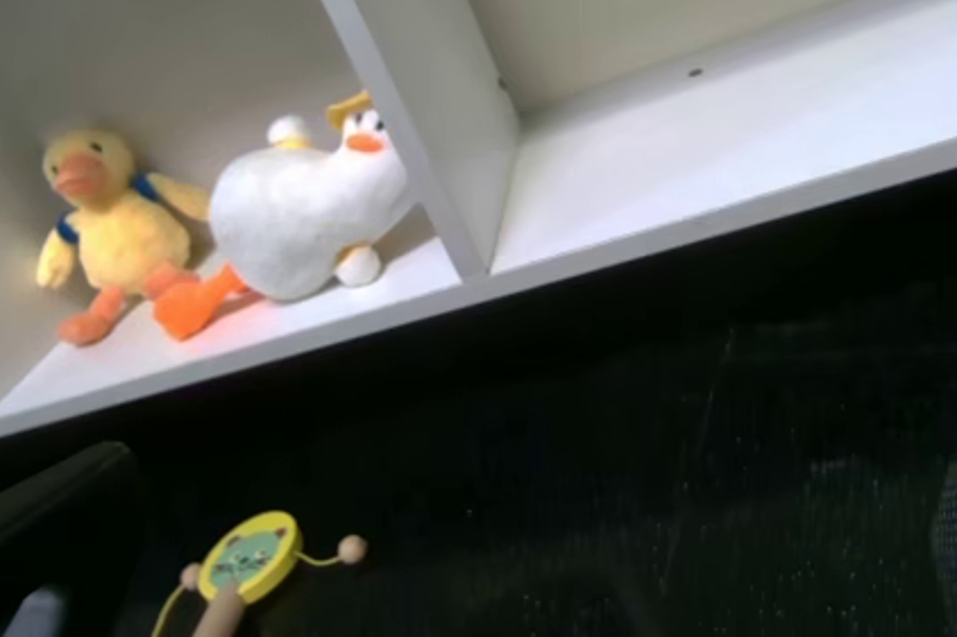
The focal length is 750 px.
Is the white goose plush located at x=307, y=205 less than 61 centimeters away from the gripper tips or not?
Yes
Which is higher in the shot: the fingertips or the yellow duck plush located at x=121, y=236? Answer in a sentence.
The yellow duck plush located at x=121, y=236 is higher in the shot.
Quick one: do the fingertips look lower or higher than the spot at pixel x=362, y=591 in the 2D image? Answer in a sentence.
The fingertips are higher in the 2D image.
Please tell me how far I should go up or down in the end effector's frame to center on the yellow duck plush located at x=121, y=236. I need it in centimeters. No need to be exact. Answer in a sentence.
For the arm to point straight at the yellow duck plush located at x=121, y=236, its up/down shift in gripper coordinates is 14 centimeters down.
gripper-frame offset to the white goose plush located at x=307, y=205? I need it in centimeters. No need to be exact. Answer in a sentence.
In the end effector's frame, the offset from the fingertips to the white goose plush located at x=307, y=205 is 9 centimeters left, 7 centimeters down and 24 centimeters forward.
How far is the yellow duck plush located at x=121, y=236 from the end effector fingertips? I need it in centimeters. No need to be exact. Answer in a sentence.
The yellow duck plush located at x=121, y=236 is located 42 centimeters from the end effector's fingertips.
